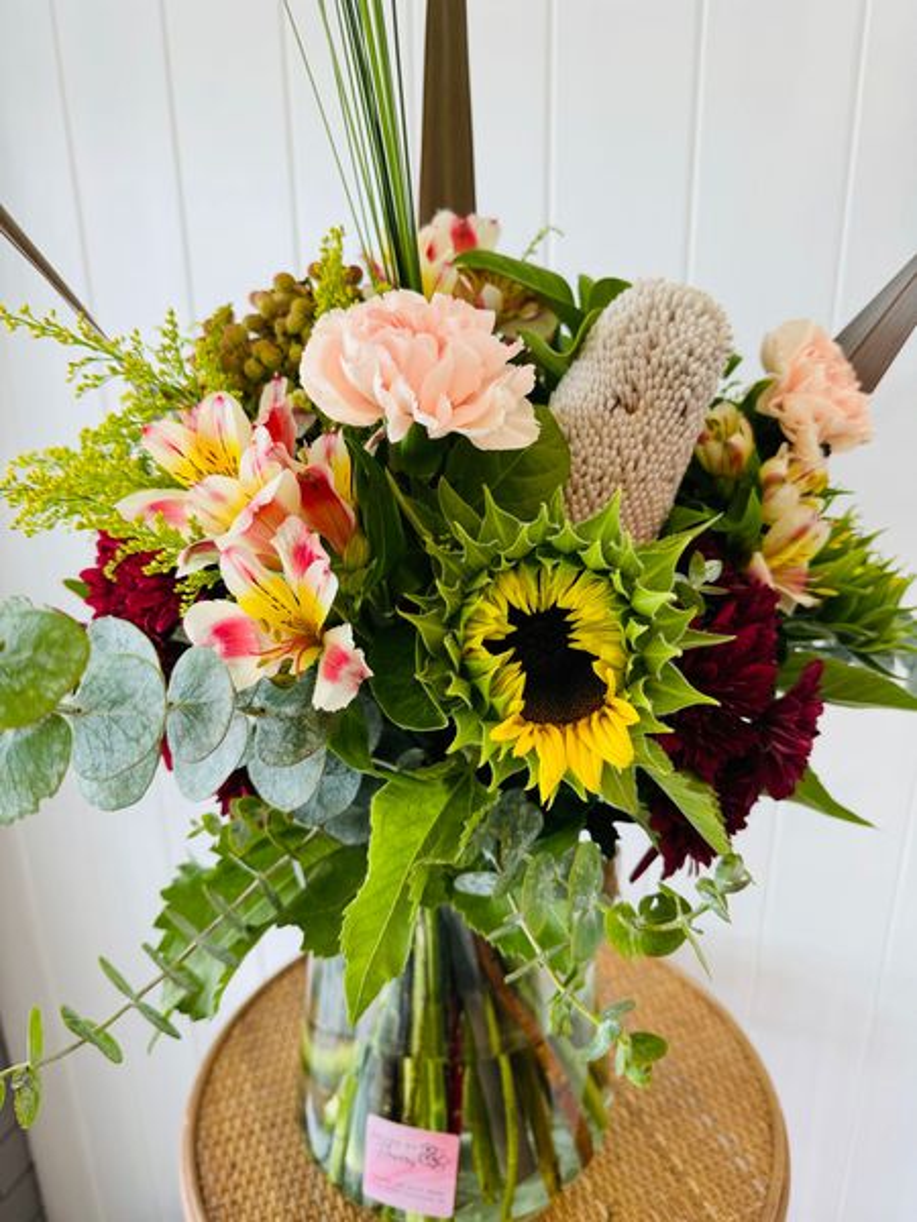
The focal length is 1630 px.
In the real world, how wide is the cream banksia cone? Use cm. I'd put it at 5.0 centimeters.
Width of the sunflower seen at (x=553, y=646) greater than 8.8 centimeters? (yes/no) yes
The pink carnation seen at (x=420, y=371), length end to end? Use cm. 7.3 centimeters, roughly.
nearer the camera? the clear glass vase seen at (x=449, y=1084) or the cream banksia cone The cream banksia cone is nearer the lens.
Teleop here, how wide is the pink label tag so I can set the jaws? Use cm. Roughly 4.6 centimeters.
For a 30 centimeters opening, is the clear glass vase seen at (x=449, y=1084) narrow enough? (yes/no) yes
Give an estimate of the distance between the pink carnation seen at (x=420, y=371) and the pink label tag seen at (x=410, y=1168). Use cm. I'd say 36.1 centimeters.
